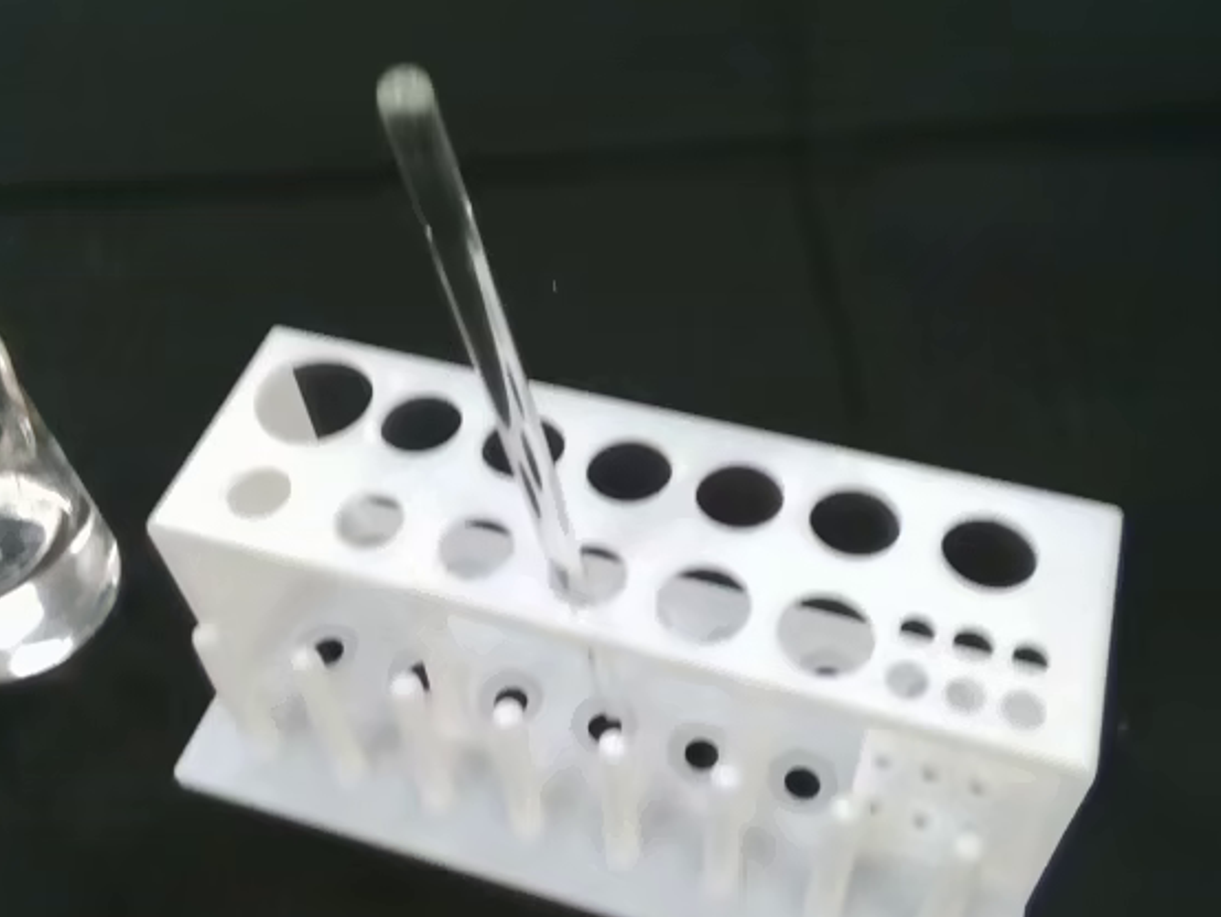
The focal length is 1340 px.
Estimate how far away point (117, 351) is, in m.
0.490
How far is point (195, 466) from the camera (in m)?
0.343
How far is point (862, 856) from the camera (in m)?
0.345
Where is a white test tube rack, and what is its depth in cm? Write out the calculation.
Location: (860, 598)
Edges: (168, 565), (1094, 765)
Span in the image = √((1094 - 168)² + (765 - 565)²) = 947 px
Physical span ≈ 22.5 cm
Distance from the camera = focal length × physical span / span in the image = 1340 × 22.5 / 947 = 31.8 cm
